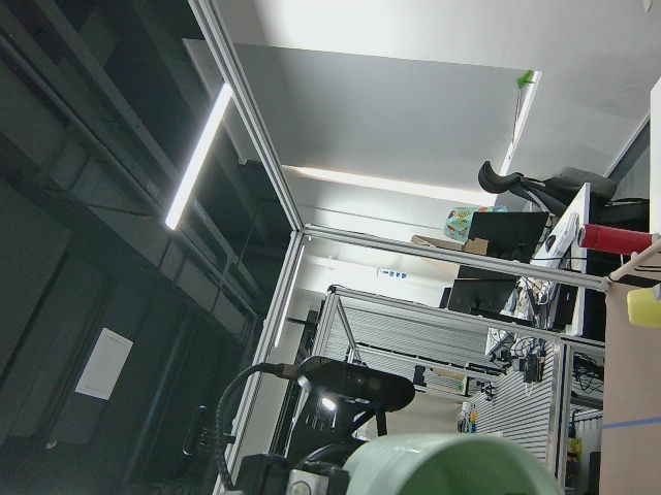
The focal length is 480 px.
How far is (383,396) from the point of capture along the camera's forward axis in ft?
1.356

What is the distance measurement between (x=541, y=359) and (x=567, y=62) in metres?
1.995

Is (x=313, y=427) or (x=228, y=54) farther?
(x=228, y=54)

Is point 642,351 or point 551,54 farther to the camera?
point 551,54

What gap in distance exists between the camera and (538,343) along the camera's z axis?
207.5 cm

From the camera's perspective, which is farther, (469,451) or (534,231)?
(534,231)

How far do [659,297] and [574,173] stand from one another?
2096 millimetres

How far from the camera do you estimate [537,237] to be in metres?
2.146

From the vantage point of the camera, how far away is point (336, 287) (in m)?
2.100

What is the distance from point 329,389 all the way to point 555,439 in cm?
160.8

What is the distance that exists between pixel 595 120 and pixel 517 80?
0.611 meters

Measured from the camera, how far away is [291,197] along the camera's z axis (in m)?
1.352

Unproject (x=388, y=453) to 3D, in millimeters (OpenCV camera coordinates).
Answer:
(30, 107, 245)

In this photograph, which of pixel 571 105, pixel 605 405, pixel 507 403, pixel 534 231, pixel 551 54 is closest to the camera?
pixel 605 405

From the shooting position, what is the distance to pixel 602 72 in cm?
297.8

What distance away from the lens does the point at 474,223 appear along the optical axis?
87.28 inches

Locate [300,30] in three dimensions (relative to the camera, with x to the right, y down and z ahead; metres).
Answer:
(-0.209, -1.475, 3.255)

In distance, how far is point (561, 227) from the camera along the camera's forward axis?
93.17 inches

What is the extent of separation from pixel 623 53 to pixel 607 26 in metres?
0.234

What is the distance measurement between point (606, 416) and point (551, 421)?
606 millimetres

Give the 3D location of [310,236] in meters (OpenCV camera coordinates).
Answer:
(-0.068, -0.031, 1.600)

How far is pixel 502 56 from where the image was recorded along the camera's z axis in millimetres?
3051

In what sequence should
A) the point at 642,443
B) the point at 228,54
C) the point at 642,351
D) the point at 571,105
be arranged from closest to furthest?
1. the point at 228,54
2. the point at 642,443
3. the point at 642,351
4. the point at 571,105
